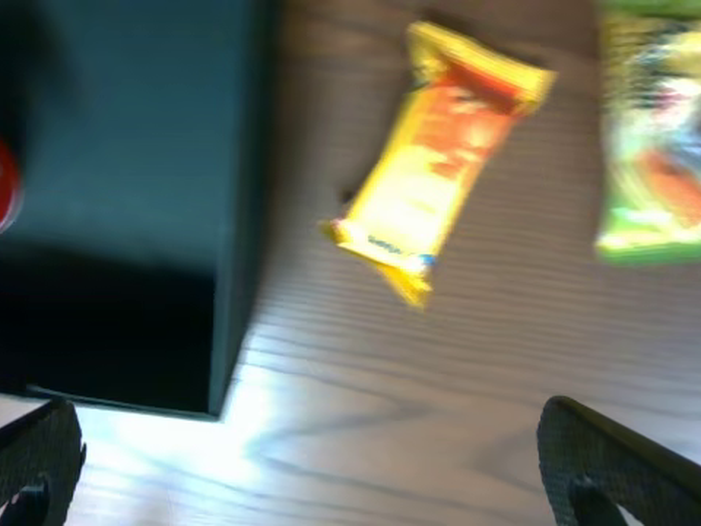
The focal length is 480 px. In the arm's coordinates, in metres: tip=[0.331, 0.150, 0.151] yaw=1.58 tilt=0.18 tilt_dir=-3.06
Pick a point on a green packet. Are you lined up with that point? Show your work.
Green packet: pixel (681, 43)
Where the gripper would land: (308, 252)
Error right in the image ≈ 0.154 m
Error up in the image ≈ 0.097 m
Image right, in the arm's axes = (cos(yaw), sin(yaw)) = (cos(1.58), sin(1.58)) = (-0.009, 1.000)
Image up, in the arm's axes = (-sin(yaw), cos(yaw)) = (-1.000, -0.009)
Move = error right × image right + error up × image up = 0.154 × (-0.009, 1.000) + 0.097 × (-1.000, -0.009) = (-0.098, 0.153) m
New position = tip + move = (0.331, 0.150) + (-0.098, 0.153) = (0.233, 0.303) m
Distance to move = √((-0.098)² + 0.153²) = 0.182 m
Lined up (within 0.02 m)? 0.182 ≥ 0.02, so no
